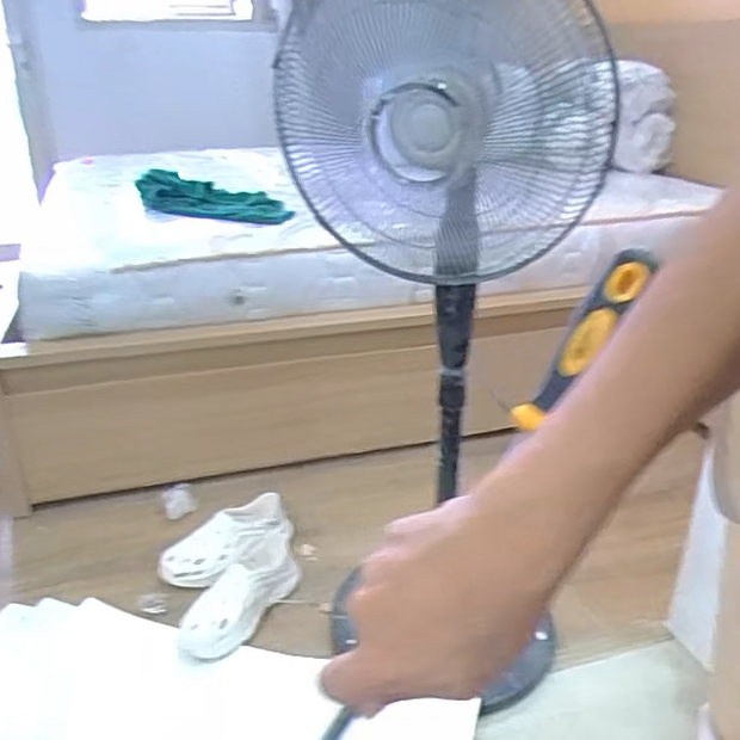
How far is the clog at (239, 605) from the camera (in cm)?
123.7
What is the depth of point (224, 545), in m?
1.323
